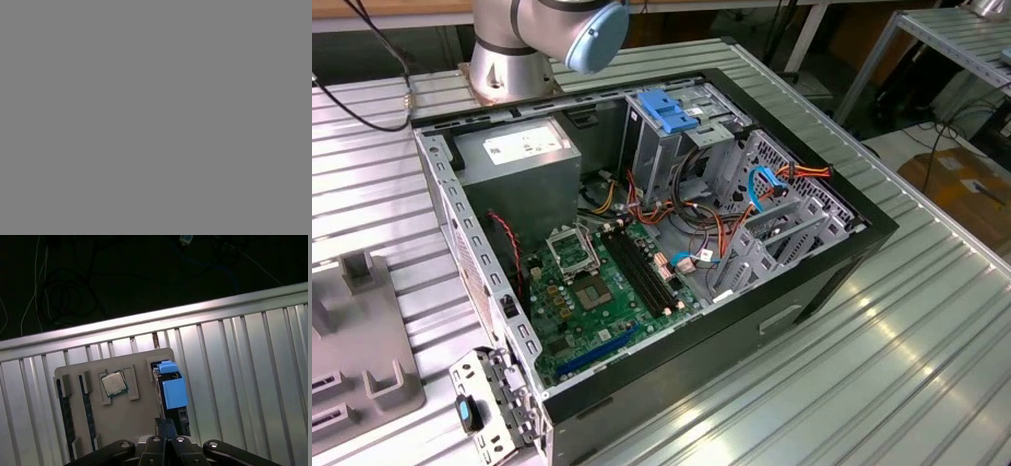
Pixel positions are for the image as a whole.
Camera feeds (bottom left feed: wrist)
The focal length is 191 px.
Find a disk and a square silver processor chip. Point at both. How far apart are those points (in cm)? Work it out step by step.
Disk: at (173, 391), depth ≈ 17.6 cm
Square silver processor chip: at (114, 384), depth ≈ 31.5 cm
Difference in the image plane ≈ 8.5 cm
Depth difference = 31.5 − 17.6 = 13.9 cm
Total distance = √(difference in the image plane² + depth difference²) = √(8.5² + 13.9²) = 16.3 cm
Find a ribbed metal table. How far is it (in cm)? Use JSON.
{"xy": [240, 370], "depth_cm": 33.9}
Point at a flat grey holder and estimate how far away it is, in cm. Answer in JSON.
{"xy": [125, 420], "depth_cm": 32.8}
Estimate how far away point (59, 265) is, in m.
1.150
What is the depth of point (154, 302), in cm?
113.7
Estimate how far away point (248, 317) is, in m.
0.339
